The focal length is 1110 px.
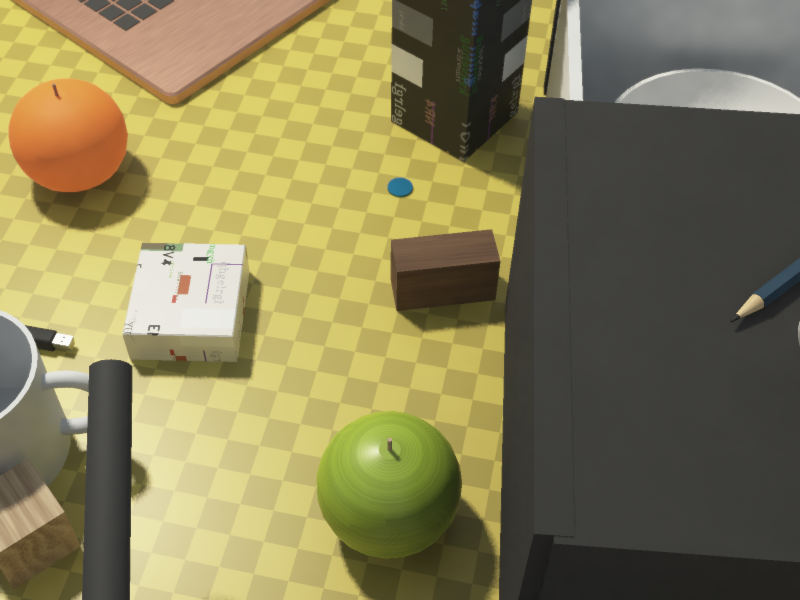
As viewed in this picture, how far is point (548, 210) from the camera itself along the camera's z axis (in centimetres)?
57.1

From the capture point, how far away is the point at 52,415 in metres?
0.660

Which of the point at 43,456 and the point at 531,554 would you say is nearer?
the point at 531,554

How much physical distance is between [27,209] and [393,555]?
0.395 metres

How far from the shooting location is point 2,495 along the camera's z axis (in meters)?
0.626

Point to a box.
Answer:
(187, 302)

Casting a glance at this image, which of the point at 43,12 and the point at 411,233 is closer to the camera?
the point at 411,233

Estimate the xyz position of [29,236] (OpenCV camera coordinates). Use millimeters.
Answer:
(-267, -46, 803)

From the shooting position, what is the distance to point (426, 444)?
61.6 cm

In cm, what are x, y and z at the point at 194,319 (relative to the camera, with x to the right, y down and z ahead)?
(-13.3, 1.3, 72.2)

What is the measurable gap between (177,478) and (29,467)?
0.089 metres

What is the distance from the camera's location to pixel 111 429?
543mm

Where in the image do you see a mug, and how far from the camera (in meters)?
(35, 407), 0.633 meters

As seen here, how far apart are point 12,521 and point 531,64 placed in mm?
551

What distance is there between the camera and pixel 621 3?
0.794 metres

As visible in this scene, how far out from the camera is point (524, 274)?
609 millimetres

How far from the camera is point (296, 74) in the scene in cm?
91.7

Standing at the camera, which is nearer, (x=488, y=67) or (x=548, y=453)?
(x=548, y=453)

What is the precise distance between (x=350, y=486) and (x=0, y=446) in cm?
19.8
